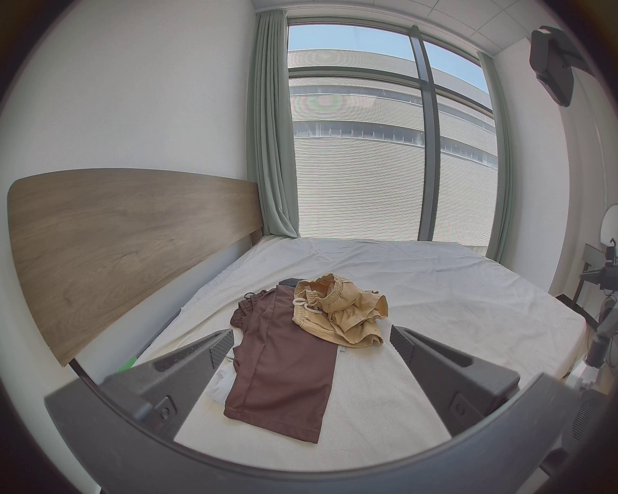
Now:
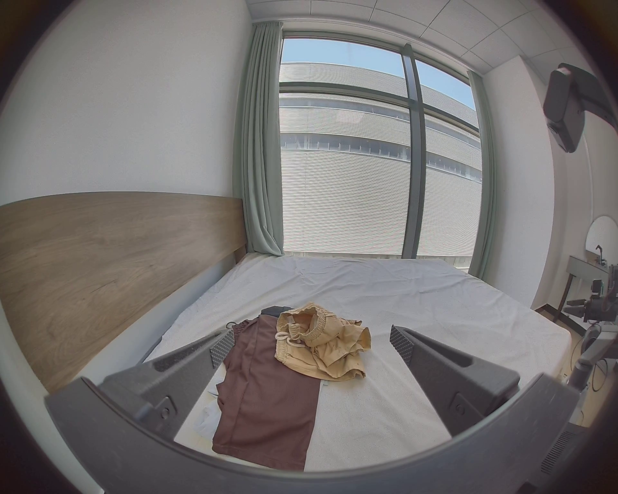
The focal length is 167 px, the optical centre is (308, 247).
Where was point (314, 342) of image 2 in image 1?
[331, 307]
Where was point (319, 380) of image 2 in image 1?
[336, 345]
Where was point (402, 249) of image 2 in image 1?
[417, 235]
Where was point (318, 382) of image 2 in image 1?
[335, 347]
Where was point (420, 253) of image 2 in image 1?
[436, 238]
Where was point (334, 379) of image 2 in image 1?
[351, 345]
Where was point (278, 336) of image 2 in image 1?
[296, 301]
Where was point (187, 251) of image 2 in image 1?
[206, 229]
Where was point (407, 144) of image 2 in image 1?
[420, 129]
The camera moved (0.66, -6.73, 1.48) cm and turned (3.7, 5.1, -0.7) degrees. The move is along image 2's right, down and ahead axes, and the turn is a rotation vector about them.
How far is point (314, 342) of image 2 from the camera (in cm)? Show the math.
Match in image 1: (331, 307)
Lens distortion: too large to triangulate
Depth ≈ 42.0 cm
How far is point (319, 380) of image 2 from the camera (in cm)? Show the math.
Match in image 1: (336, 345)
Lens distortion: too large to triangulate
Depth ≈ 35.7 cm
